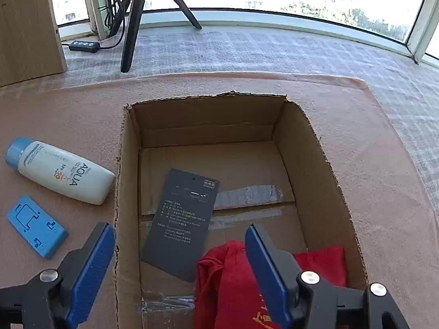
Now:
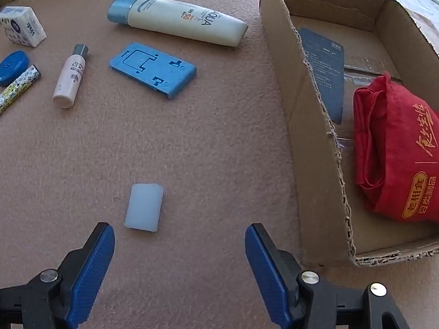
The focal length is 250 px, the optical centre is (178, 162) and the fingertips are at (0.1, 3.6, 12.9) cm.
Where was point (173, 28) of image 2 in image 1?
[50, 185]
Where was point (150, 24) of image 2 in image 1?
[34, 178]
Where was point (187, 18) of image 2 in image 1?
[59, 178]
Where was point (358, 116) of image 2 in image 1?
[199, 286]
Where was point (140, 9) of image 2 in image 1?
[26, 163]
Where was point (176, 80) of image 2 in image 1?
[49, 244]
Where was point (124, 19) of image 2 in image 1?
[16, 168]
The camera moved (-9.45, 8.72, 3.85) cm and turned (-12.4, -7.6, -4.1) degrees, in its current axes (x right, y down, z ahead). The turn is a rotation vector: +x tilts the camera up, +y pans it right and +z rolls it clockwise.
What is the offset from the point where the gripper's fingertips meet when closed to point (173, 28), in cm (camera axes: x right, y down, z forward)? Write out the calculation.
In image 1: (50, 185)
Lens distortion: too large to triangulate
Depth ≈ 20.7 cm
Right of the camera ≈ -0.5 cm
Down from the camera ≈ -12.4 cm
Offset = (right, down, depth) − fingertips = (-0.5, -12.4, 20.7) − (0.1, 3.6, 12.9) = (-0.6, -16.0, 7.8) cm
Between the fingers? no
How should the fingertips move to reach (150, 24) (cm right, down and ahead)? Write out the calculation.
In image 1: (34, 178)
Lens distortion: too large to triangulate
Depth ≈ 21.4 cm
Right of the camera ≈ -2.8 cm
Down from the camera ≈ -13.3 cm
Offset = (right, down, depth) − fingertips = (-2.8, -13.3, 21.4) − (0.1, 3.6, 12.9) = (-2.9, -16.9, 8.5) cm
Between the fingers? no
